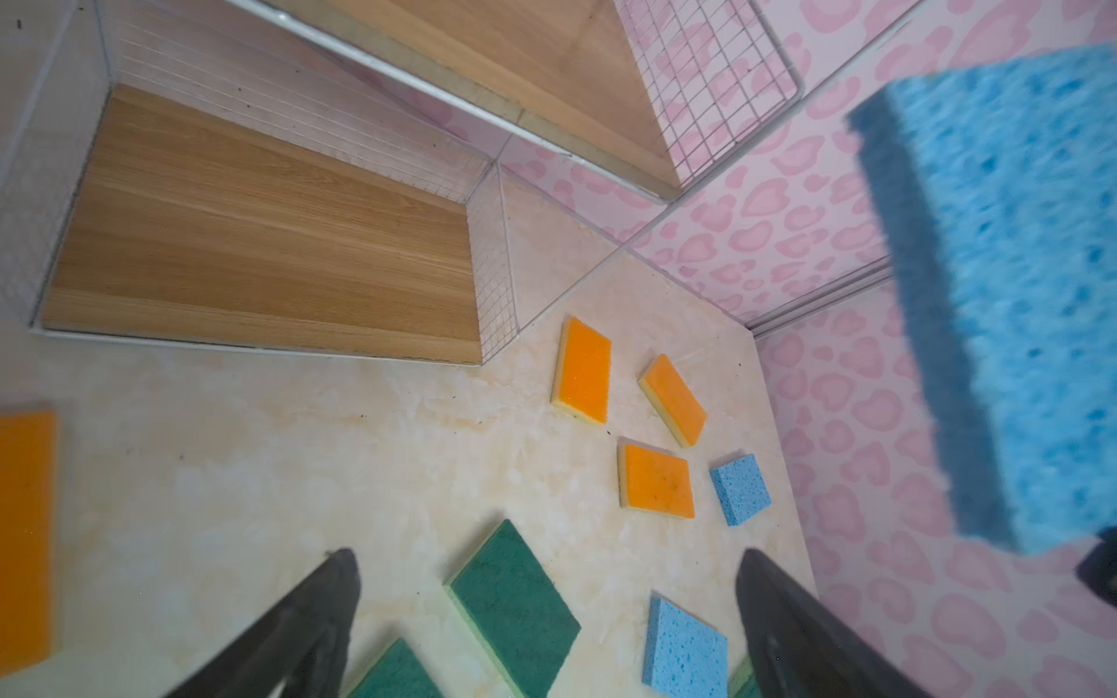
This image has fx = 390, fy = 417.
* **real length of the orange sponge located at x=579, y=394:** 4.5 in
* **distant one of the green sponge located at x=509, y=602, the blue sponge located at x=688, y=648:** the blue sponge
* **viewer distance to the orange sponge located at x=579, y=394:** 17.9 in
